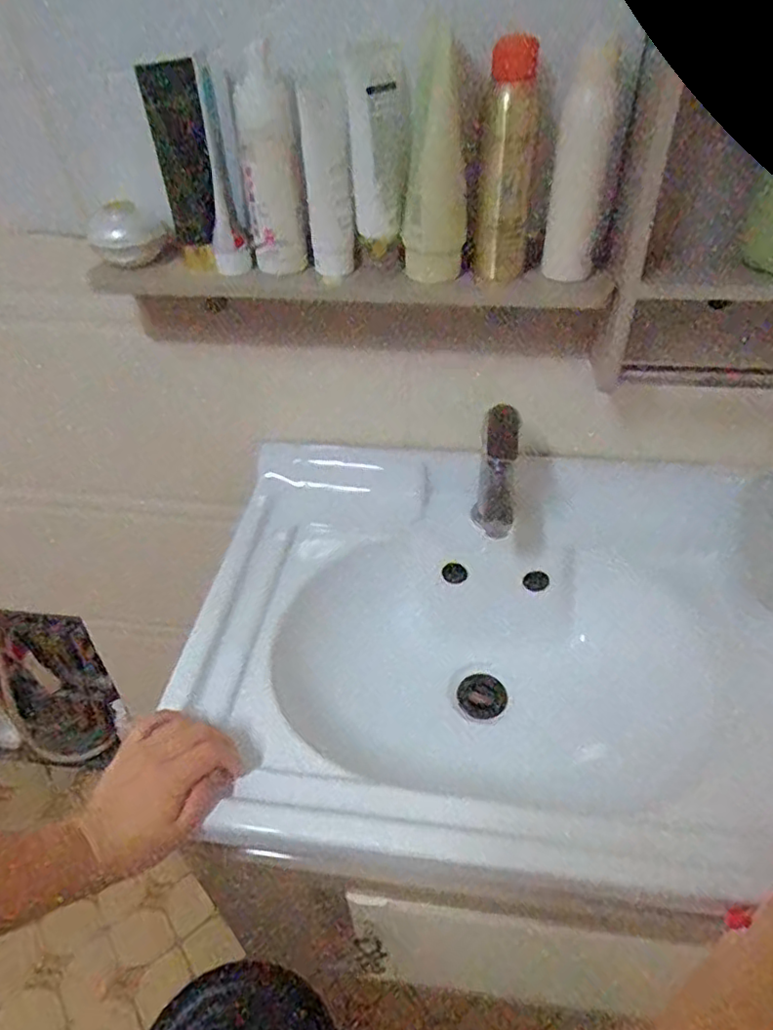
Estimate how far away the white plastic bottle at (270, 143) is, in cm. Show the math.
Endpoints: (254, 42), (286, 276)
Physical size ≈ 20.4 cm
Size in the image = √((286 - 254)² + (276 - 42)²) = 236 px
Focal length ≈ 630 px
Depth = focal length · physical size / size in the image = 630 · 20.4 / 236 = 54.5 cm
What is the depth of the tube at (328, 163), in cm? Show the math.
Endpoints: (318, 73), (339, 282)
Physical size ≈ 18.3 cm
Size in the image = √((339 - 318)² + (282 - 73)²) = 210 px
Depth = focal length · physical size / size in the image = 630 · 18.3 / 210 = 54.9 cm
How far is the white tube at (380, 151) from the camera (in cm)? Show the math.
Endpoints: (364, 42), (382, 262)
Physical size ≈ 18.6 cm
Size in the image = √((382 - 364)² + (262 - 42)²) = 221 px
Depth = focal length · physical size / size in the image = 630 · 18.6 / 221 = 53.0 cm
